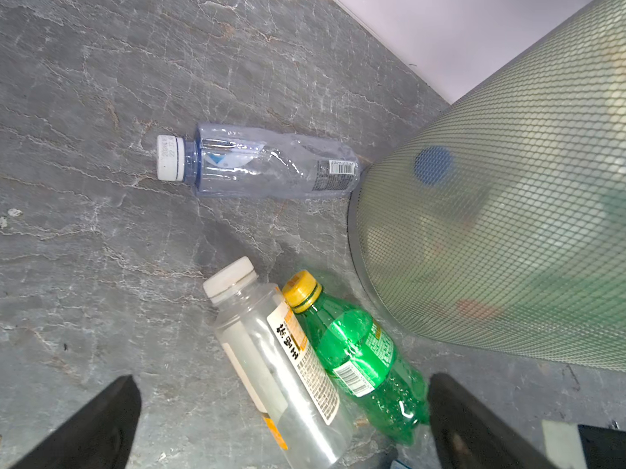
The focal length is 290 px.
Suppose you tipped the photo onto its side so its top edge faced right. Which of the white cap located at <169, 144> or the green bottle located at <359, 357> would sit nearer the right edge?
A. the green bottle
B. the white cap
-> B. the white cap
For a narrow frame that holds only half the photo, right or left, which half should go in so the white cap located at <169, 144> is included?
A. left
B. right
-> A. left
